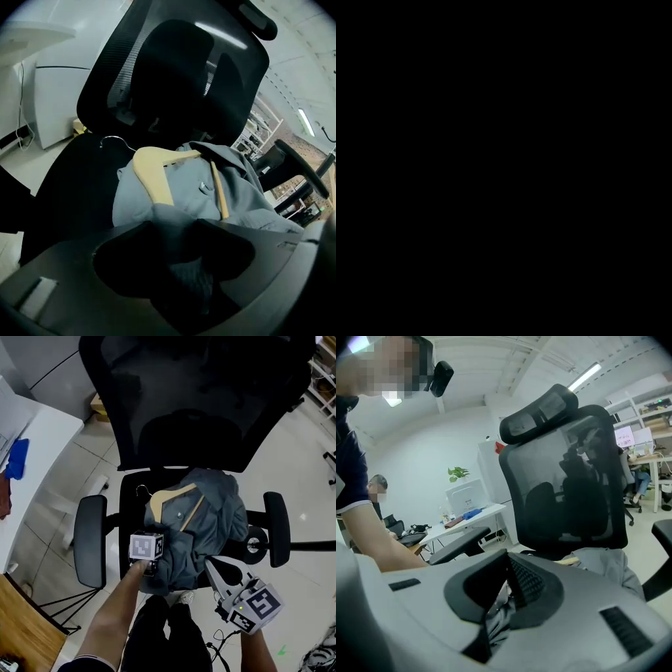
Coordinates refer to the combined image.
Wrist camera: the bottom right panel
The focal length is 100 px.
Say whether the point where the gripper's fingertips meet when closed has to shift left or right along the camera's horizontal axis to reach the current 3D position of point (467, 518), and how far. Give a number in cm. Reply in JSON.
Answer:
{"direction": "left", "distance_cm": 23.4}

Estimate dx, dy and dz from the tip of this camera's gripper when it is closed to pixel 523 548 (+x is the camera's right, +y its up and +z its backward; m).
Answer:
(0.275, -0.555, -1.162)

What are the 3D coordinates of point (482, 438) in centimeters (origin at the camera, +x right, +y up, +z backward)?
(-39.3, 118.7, -158.6)

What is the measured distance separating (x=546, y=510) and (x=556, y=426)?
34.4 cm

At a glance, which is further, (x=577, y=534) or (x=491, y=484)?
(x=491, y=484)

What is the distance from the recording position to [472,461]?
1591 millimetres

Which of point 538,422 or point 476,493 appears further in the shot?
point 476,493

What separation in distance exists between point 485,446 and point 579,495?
118.3 centimetres

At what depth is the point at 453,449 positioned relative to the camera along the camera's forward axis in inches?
57.93

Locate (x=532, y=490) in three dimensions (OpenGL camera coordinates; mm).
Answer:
(122, 57, -409)

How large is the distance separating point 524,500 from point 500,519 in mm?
1010

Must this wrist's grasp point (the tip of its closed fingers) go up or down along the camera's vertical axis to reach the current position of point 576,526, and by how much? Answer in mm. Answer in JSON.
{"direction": "down", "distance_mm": 29}

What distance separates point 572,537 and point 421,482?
2.014 m

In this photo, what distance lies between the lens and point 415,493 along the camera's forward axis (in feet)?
4.434

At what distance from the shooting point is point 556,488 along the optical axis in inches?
13.34

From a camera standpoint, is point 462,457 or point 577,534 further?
point 462,457

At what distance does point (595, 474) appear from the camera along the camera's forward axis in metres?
0.237

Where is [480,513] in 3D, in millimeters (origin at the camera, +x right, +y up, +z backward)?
(-166, -66, -674)

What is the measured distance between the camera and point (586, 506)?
0.274m

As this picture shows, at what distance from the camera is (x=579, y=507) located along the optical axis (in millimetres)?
293

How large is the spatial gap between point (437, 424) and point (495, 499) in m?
1.783

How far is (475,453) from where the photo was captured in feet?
5.200

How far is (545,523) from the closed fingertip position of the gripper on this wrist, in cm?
33.5

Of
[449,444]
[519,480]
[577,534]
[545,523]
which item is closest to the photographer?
[577,534]

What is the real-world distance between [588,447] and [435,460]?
1.927 metres

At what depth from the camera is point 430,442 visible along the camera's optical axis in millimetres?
1333

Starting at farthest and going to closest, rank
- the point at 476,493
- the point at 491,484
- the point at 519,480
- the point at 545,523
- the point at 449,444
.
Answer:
the point at 449,444 > the point at 491,484 > the point at 476,493 > the point at 519,480 > the point at 545,523
